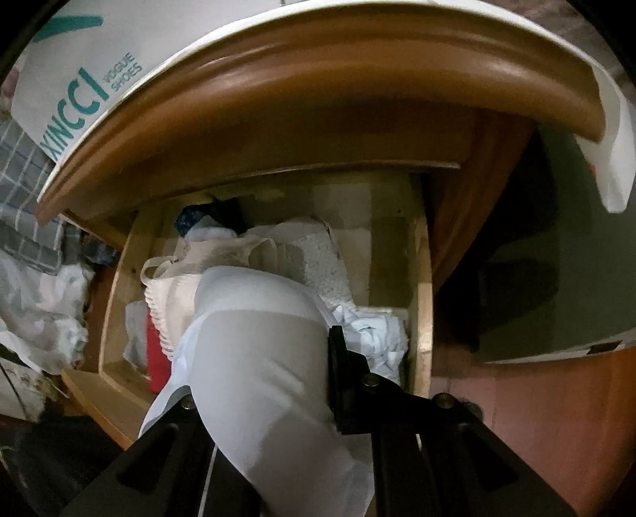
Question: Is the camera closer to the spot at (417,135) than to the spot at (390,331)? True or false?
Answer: true

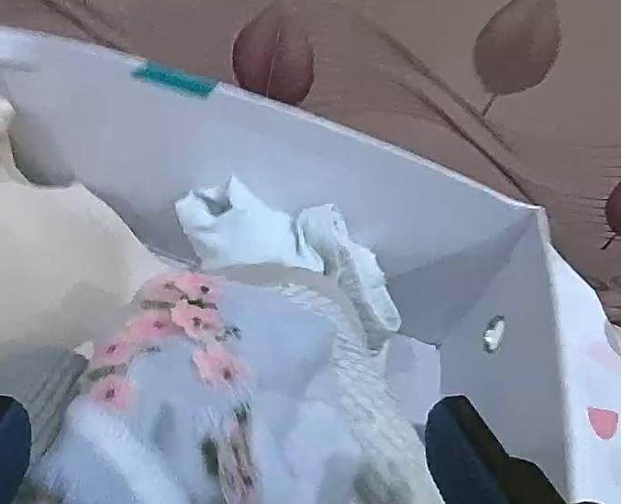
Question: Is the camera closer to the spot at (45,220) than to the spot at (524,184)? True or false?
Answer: true

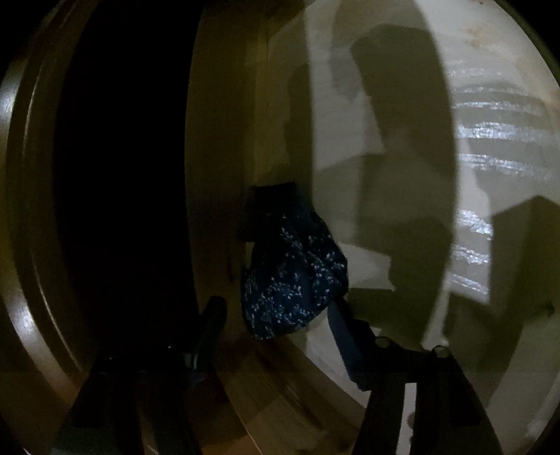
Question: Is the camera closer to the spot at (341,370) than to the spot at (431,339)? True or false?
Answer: false

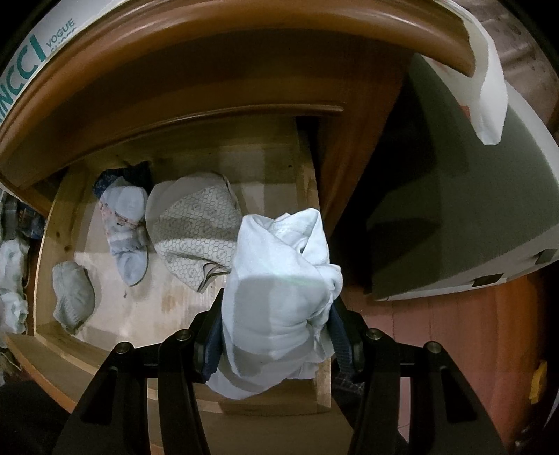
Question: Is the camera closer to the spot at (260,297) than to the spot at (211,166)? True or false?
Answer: true

